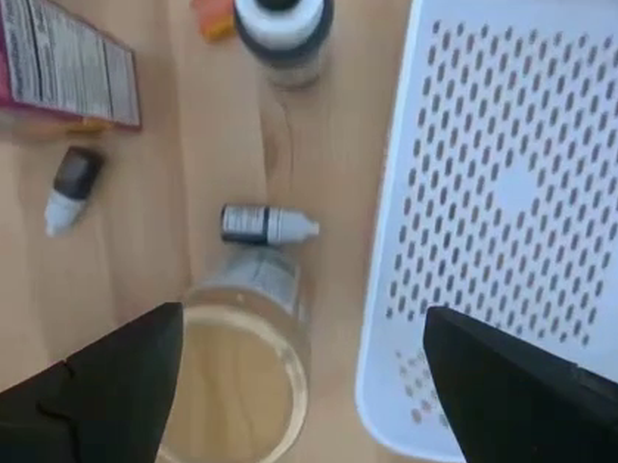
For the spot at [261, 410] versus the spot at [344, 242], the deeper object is the spot at [344, 242].
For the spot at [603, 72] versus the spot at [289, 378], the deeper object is the spot at [603, 72].
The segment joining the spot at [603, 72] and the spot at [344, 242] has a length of 5.7 inches.
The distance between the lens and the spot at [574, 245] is 9.7 inches.
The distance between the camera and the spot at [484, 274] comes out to 10.0 inches.
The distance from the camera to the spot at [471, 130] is 9.5 inches.
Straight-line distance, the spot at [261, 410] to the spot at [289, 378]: 0.6 inches.
